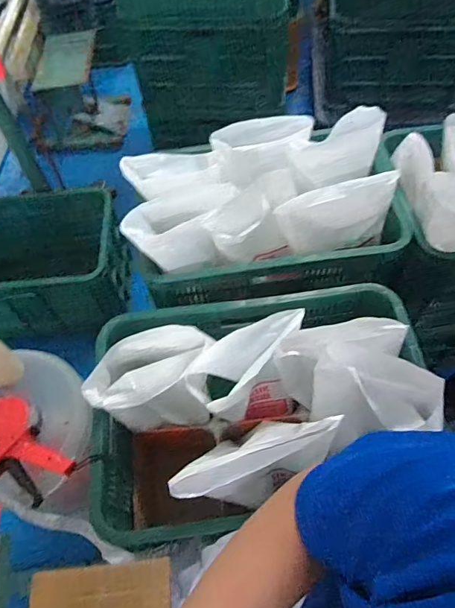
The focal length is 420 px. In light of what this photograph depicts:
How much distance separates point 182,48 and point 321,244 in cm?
97.3

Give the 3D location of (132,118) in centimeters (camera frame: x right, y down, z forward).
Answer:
(-44.4, -86.0, 202.0)

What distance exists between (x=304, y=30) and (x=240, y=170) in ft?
4.768

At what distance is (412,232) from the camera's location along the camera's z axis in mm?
791

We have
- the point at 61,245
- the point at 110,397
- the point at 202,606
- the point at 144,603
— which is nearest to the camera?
the point at 202,606

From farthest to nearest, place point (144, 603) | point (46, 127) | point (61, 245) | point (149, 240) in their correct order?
point (61, 245) → point (46, 127) → point (149, 240) → point (144, 603)

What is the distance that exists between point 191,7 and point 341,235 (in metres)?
0.991

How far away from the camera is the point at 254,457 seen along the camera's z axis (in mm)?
542

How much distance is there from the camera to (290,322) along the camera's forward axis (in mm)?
674

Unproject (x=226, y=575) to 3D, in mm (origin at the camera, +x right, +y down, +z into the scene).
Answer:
(-1, 214, 318)

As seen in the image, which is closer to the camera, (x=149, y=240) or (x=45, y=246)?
(x=149, y=240)

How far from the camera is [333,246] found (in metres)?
0.855

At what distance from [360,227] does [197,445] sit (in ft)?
1.803

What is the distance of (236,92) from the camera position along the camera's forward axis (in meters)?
1.504

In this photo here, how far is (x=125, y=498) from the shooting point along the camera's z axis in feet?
2.231

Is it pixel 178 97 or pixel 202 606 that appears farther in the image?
pixel 178 97

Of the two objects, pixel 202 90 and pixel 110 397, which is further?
pixel 202 90

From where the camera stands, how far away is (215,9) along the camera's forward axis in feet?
4.465

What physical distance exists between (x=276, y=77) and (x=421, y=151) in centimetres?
81.3

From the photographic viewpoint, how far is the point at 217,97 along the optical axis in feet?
4.983

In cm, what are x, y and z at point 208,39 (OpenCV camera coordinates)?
(-6.2, -85.1, 141.3)

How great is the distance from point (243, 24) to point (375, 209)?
93.3cm

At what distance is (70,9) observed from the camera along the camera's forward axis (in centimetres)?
151.9
